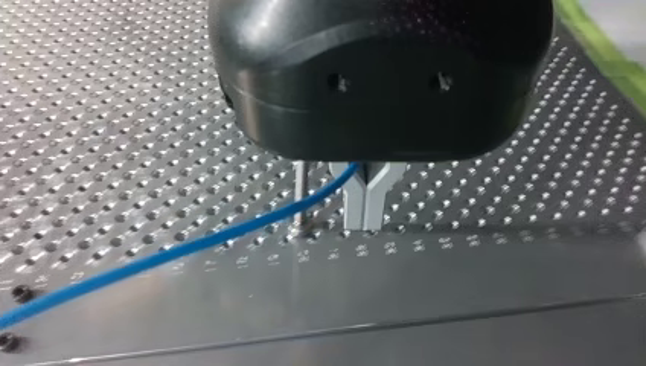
Q: What's the distance from my viewpoint to pixel [578, 92]?
A: 8.5 inches B: 17.8 inches C: 37.3 inches D: 4.1 inches
A: B
Q: How much greater is the camera distance to pixel [101, 28] than to the thin post located at [302, 189]?
A: 15.5 inches B: 7.2 inches
A: B
Q: Is it the case that pixel [462, 256] is closer to the camera than pixel [552, 174]?
A: No B: Yes
A: B
Q: How far back from the lens is pixel [293, 264]?
A: 19.6 inches B: 11.9 inches
A: B
Q: For this image, determine the depth of pixel [616, 191].
A: 21.7 inches B: 9.7 inches C: 14.5 inches
A: C
Q: What depth does the camera see pixel [98, 55] at?
A: 17.4 inches B: 8.9 inches
A: A
